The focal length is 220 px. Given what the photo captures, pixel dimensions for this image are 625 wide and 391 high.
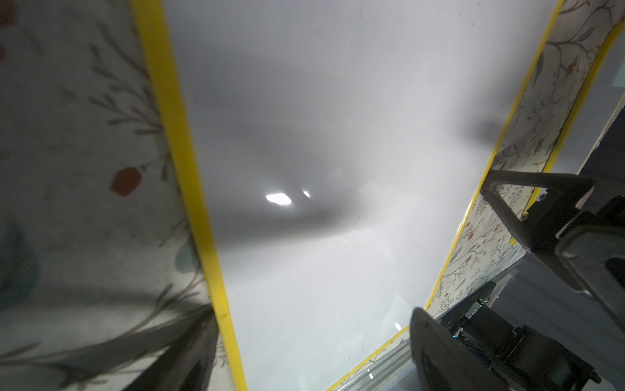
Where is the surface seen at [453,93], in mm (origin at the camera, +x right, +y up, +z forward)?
(71, 48, 110)

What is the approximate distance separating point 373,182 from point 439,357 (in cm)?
6.9

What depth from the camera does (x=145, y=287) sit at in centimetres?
7.4

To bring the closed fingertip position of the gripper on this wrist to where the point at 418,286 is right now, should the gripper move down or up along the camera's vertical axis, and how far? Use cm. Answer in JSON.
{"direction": "down", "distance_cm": 3.5}

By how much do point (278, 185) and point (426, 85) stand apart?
0.256ft

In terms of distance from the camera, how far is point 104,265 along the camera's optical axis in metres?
0.06

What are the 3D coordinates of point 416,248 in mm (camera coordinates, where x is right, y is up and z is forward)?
(83, -40, 173)

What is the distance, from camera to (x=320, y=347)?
0.16 meters

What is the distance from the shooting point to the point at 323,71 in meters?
0.07

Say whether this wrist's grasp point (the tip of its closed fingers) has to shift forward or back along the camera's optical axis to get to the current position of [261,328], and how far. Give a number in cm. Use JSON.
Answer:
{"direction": "forward", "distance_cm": 2.0}

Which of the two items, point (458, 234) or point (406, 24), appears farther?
point (458, 234)

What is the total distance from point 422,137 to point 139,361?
0.15 meters

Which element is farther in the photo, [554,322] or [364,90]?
[554,322]

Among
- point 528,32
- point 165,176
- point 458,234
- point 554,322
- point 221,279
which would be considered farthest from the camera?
point 554,322

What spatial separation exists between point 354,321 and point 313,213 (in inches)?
4.64

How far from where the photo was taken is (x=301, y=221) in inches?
3.82

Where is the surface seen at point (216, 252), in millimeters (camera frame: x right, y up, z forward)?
(-36, -20, 81)

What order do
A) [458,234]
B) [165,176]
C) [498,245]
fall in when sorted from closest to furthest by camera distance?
[165,176], [458,234], [498,245]

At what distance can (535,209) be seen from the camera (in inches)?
7.14

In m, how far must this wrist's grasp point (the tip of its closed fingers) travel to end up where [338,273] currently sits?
0.04

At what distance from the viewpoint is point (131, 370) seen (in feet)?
0.28

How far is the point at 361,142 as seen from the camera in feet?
0.31

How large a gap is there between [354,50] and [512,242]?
48.0 cm

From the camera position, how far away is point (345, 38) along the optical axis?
7.1 centimetres

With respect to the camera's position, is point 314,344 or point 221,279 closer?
point 221,279

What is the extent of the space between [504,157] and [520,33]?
108mm

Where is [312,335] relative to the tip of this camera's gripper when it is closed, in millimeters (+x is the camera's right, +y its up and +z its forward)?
(0, -38, 53)
